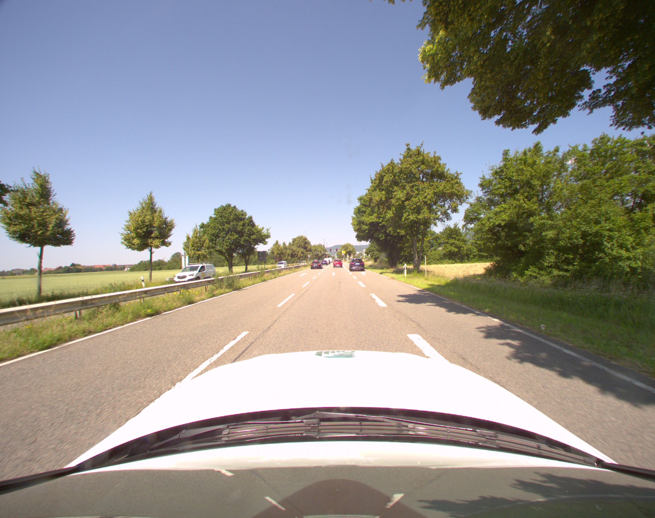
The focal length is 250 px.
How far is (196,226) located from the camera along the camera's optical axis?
126 feet

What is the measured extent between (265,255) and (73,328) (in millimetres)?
53576

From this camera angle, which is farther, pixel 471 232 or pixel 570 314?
pixel 471 232

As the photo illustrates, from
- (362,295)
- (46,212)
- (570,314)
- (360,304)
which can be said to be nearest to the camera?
(570,314)

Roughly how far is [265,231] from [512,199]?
46.2m

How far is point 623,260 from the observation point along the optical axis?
1184 cm

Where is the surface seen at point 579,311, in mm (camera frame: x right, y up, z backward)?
(6073, -1309, -6013)

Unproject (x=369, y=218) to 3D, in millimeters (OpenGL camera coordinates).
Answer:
(4710, 4899, -30942)

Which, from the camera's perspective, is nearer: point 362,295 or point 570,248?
point 362,295

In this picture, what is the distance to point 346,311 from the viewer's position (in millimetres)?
7191

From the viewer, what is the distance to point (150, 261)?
28480 millimetres

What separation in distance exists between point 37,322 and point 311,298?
7.11 meters

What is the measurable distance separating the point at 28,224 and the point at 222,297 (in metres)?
17.2

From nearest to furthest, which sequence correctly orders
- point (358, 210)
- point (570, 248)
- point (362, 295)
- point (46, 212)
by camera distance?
1. point (362, 295)
2. point (570, 248)
3. point (46, 212)
4. point (358, 210)

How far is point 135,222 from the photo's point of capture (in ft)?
87.3

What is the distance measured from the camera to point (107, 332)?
18.2 feet

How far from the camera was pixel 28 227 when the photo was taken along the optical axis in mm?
16509

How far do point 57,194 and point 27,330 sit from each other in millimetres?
20524

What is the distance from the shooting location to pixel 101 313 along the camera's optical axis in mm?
5999

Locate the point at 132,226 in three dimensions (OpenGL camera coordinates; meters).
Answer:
(-21.05, 3.20, -25.85)

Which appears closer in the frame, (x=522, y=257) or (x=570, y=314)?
(x=570, y=314)

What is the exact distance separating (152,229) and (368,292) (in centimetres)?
2759

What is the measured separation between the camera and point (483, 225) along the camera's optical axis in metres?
22.3
